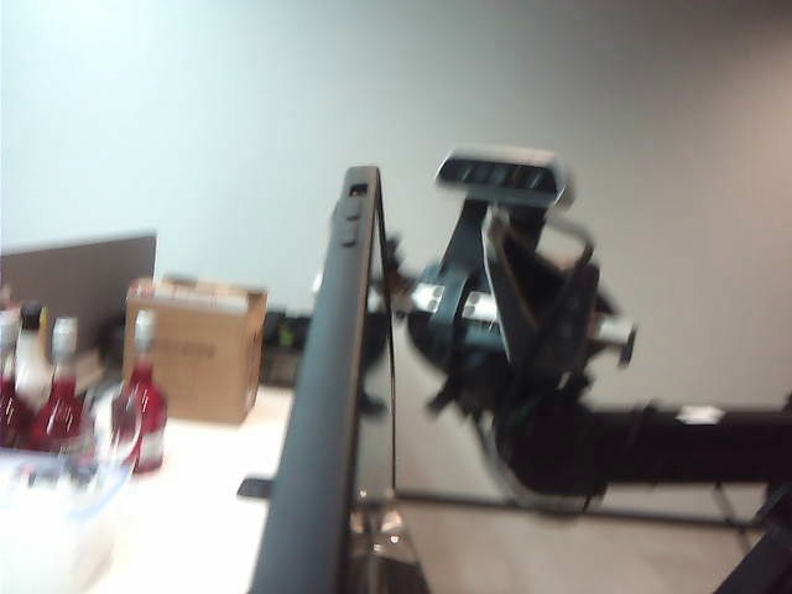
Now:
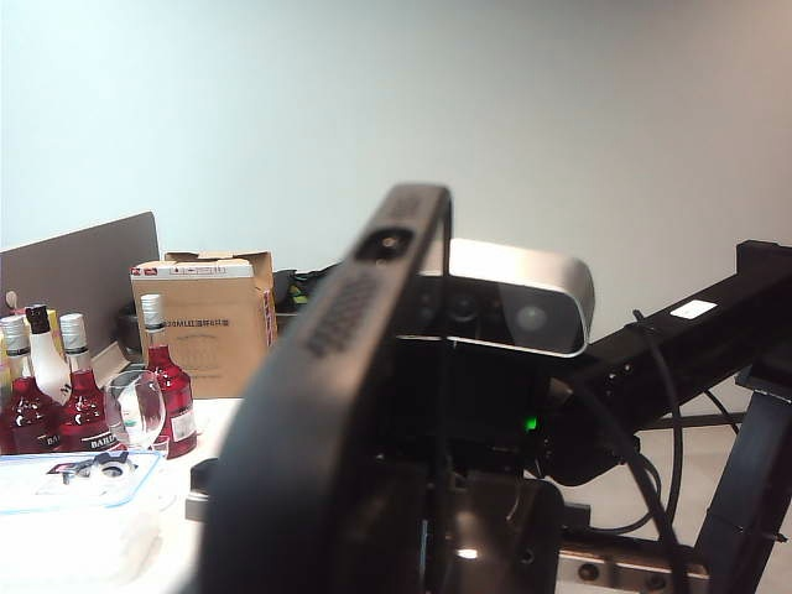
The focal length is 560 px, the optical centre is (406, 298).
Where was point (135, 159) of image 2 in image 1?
[153, 180]
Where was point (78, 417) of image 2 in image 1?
[52, 421]
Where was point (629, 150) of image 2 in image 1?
[622, 252]
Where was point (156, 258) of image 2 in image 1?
[151, 277]
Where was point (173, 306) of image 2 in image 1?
[165, 328]
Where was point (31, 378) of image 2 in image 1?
[12, 373]
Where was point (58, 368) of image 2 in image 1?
[41, 368]
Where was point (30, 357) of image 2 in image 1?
[15, 352]
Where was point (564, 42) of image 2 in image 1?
[576, 144]
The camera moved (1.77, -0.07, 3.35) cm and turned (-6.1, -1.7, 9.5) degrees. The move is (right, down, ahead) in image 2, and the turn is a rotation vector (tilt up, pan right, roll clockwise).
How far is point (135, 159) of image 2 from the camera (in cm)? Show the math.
Same point in image 1: (153, 180)
Lens distortion: small
With the camera's turn undone = (153, 180) rotated by (6.1, 1.7, -9.5) degrees = (146, 162)
Disparity in x = 146 - 135 = 11 px
Pixels from centre = 146 - 406 = -260 px
Depth = (focal length · move right - pixels from centre · move ahead) / disparity = (560 · 1.77 - (-260) · 3.35) / 11 = (991.2 - (-871)) / 11 = 1862.2 / 11 = 169.3 cm
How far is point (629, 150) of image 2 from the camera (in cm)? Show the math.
Same point in image 1: (622, 252)
Lens distortion: small
With the camera's turn undone = (622, 252) rotated by (6.1, 1.7, -9.5) degrees = (629, 153)
Disparity in y = 153 - 150 = 3 px, too small to triangulate
Estimated depth ≈ 172.3 cm
